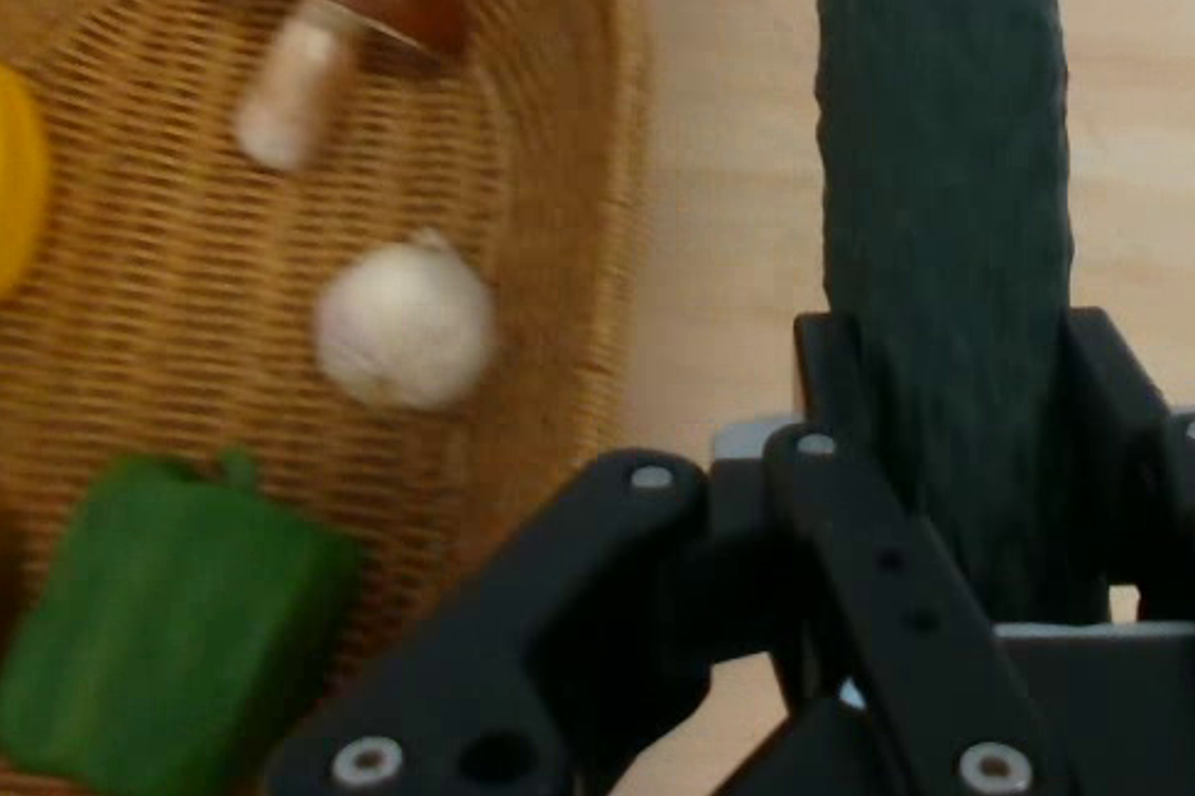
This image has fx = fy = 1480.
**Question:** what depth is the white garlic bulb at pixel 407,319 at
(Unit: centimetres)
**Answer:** 39.1 centimetres.

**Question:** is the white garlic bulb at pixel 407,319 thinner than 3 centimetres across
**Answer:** No.

